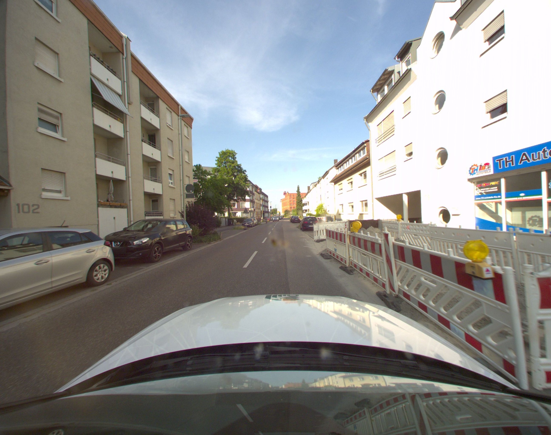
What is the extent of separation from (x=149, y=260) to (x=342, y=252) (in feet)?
22.1

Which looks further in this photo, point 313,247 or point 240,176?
point 240,176

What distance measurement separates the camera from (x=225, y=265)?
6.78 meters

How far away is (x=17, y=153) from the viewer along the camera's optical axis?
26.3 feet

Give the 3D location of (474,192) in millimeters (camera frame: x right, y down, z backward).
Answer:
(8090, -977, -8534)

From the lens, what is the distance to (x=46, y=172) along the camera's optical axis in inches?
359

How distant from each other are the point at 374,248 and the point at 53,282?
250 inches

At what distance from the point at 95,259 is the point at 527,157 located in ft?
41.2

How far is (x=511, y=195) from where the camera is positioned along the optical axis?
281 inches

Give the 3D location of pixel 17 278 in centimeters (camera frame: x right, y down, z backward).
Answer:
(-440, 103, -347)

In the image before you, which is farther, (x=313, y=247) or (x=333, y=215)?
(x=333, y=215)

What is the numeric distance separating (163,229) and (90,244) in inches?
168

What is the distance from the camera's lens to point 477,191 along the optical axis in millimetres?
8437

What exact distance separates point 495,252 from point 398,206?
595 inches

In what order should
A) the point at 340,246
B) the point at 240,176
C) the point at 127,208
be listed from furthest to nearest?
the point at 240,176
the point at 127,208
the point at 340,246

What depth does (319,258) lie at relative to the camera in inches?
293

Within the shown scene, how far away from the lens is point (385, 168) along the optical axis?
1553cm

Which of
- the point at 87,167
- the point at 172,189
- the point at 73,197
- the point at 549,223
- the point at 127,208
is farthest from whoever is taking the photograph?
the point at 172,189

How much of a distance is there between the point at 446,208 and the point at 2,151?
61.4 feet

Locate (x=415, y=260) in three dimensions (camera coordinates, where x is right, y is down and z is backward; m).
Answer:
(1.94, 0.62, -2.92)

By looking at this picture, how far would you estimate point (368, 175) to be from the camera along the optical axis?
62.2 ft

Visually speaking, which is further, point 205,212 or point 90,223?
point 205,212

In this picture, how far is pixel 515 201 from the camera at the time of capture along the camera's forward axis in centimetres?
863
